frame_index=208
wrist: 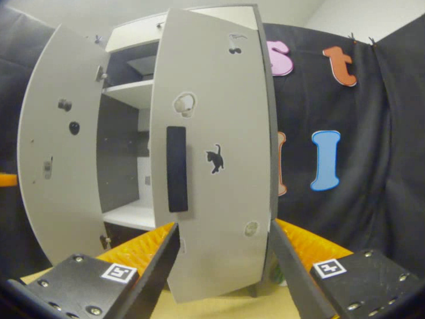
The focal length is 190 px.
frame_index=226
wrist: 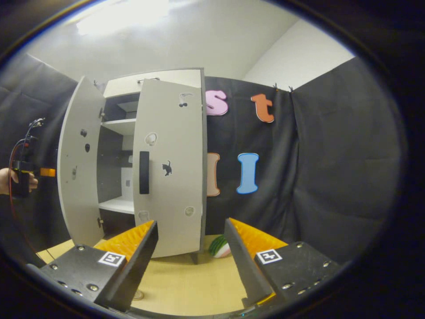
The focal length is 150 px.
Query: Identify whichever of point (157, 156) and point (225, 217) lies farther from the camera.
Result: point (225, 217)
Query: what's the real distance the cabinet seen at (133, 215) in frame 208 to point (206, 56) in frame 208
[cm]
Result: 54.2
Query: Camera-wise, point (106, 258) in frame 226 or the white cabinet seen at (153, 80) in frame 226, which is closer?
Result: point (106, 258) in frame 226
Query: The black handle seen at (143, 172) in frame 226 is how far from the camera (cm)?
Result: 40.4
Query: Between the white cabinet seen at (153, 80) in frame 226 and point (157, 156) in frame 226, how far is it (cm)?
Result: 32.7
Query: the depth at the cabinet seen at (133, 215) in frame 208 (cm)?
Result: 53.1
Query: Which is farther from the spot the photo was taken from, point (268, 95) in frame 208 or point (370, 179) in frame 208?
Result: point (370, 179) in frame 208
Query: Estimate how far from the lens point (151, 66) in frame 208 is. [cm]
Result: 60.2
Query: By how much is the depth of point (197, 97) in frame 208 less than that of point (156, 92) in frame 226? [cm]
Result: 10.6
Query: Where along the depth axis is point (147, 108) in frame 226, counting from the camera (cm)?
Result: 41.2
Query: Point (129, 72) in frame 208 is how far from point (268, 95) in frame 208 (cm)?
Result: 52.0
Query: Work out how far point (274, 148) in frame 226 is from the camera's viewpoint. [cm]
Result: 100.0
